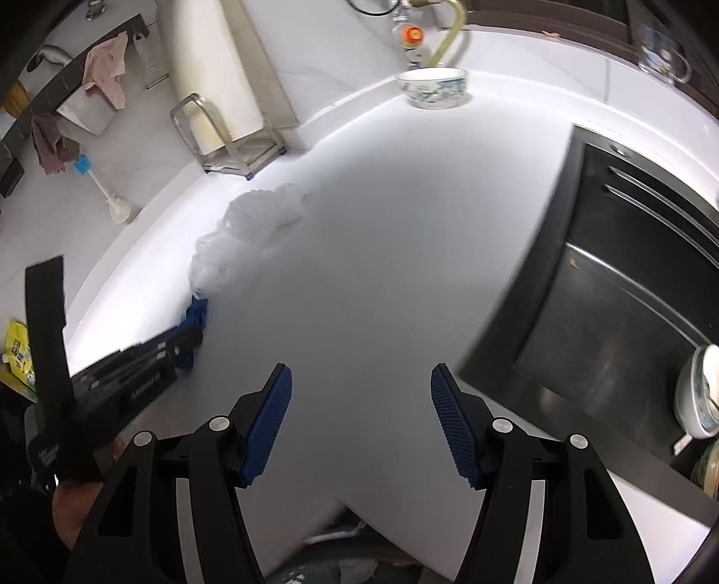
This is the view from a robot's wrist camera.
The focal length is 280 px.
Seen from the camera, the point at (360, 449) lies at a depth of 13.6 centimeters.
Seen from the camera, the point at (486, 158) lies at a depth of 24.1 centimeters.
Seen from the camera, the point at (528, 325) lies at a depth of 14.5 centimeters.
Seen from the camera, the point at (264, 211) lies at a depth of 24.0 centimeters.
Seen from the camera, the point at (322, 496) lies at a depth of 12.5 centimeters.
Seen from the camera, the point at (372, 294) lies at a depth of 18.7 centimeters.
